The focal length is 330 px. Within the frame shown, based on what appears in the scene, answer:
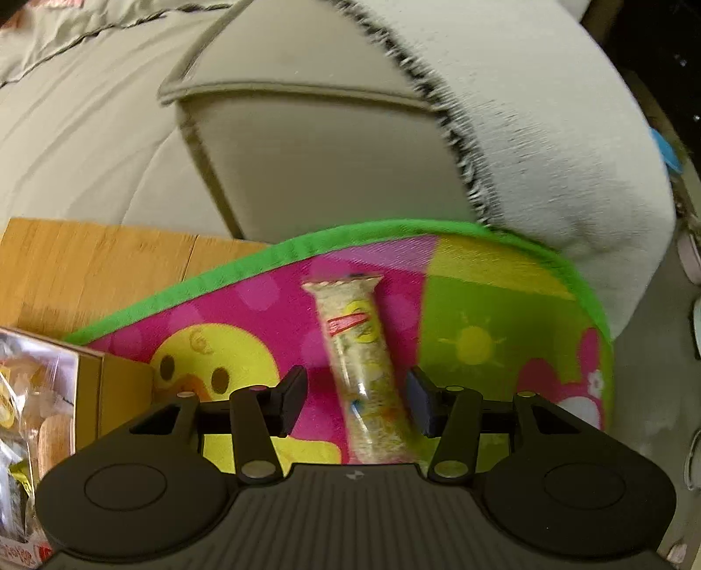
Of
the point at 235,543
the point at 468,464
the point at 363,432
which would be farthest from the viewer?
the point at 363,432

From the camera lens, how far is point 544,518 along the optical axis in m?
0.039

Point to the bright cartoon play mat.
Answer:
(482, 307)

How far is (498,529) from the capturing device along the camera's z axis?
0.040 metres

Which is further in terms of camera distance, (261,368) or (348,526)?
(261,368)

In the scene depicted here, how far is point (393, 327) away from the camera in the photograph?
0.159m

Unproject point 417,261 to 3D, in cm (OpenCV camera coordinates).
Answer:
(3.1, -2.1, 16.4)

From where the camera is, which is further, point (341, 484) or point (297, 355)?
point (297, 355)

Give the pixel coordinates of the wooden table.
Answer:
(88, 259)

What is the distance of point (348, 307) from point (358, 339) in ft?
0.050

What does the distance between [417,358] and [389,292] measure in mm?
36

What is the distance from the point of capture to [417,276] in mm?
163

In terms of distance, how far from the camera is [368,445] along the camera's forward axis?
0.137 m

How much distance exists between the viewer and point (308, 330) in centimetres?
15.9

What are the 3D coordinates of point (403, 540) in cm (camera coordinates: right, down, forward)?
(0.7, 3.6, 4.0)

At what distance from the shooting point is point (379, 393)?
0.141 m

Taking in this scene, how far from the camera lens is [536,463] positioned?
0.177ft

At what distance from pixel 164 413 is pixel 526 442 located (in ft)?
0.307

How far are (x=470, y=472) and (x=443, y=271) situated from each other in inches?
4.74
